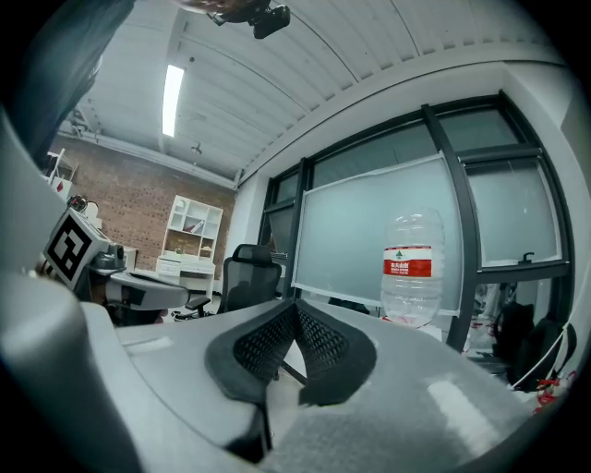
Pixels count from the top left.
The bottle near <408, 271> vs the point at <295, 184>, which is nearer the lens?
The bottle near <408, 271> is closest.
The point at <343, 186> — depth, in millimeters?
1424 mm or so.
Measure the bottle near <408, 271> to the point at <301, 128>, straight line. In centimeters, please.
I get 188.8 cm.
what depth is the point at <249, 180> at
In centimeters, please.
Depth: 261.0 cm.
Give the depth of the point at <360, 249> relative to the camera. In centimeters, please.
Approximately 115.2 cm.
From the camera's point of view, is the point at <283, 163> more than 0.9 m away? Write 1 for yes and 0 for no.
1
